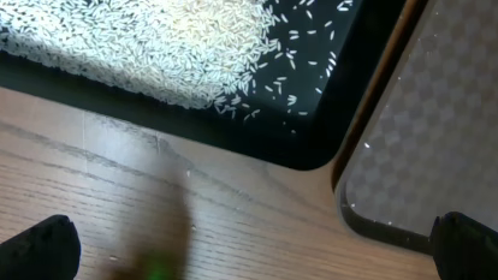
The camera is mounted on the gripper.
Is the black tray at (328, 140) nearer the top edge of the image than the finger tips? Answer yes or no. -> Yes.
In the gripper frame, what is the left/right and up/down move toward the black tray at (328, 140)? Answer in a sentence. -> The sideways and vertical offset from the gripper's axis to the black tray at (328, 140) is 5.6 cm right and 8.4 cm down.
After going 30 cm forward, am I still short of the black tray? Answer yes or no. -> No.
